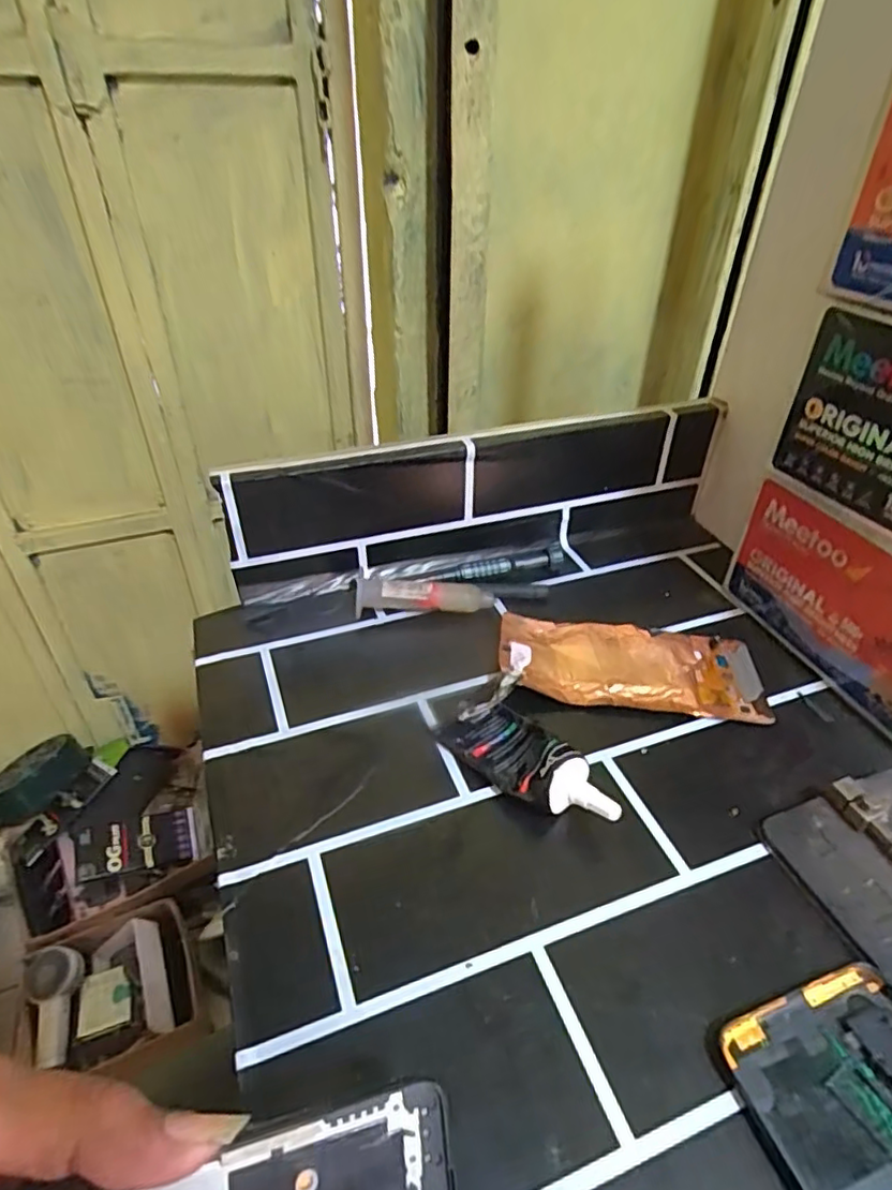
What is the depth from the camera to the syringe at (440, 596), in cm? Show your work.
Opposite edges: (354, 596), (548, 592)
True span across the line of sight ~ 12.6 cm
Span in pixels = sqrt((548 - 354)**2 + (596 - 592)**2) = 194 px
Focal length ~ 650 px
Distance = focal length * true span / span in pixels = 650 * 12.6 / 194 = 42.2 cm
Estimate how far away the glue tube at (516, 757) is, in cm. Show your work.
Opposite edges: (496, 687), (618, 821)
True span across the line of sight ~ 8.8 cm
Span in pixels = sqrt((618 - 496)**2 + (821 - 687)**2) = 181 px
Distance = focal length * true span / span in pixels = 650 * 8.8 / 181 = 31.6 cm
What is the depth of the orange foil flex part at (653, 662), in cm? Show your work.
Opposite edges: (498, 655), (761, 682)
True span across the line of sight ~ 15.6 cm
Span in pixels = sqrt((761 - 498)**2 + (682 - 655)**2) = 264 px
Distance = focal length * true span / span in pixels = 650 * 15.6 / 264 = 38.4 cm
